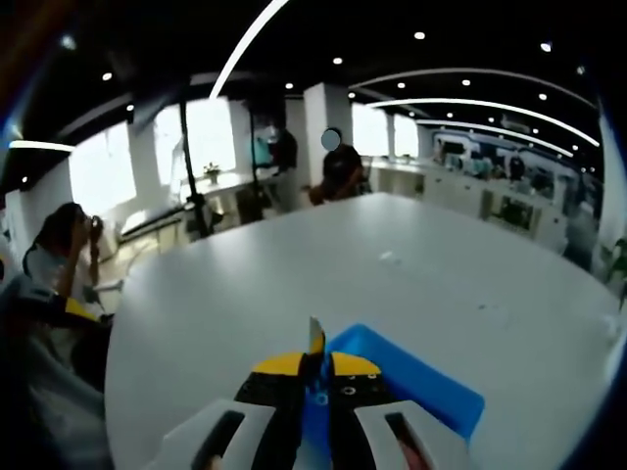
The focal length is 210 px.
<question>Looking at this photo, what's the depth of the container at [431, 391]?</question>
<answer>Around 0.148 meters.</answer>
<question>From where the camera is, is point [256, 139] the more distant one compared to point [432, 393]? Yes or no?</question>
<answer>Yes.</answer>
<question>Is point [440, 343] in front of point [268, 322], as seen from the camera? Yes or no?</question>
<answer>Yes.</answer>
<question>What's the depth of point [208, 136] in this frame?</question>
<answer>Around 3.225 meters.</answer>
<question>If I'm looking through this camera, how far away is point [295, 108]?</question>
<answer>Around 3.711 meters.</answer>
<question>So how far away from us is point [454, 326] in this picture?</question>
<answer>Around 0.247 meters.</answer>
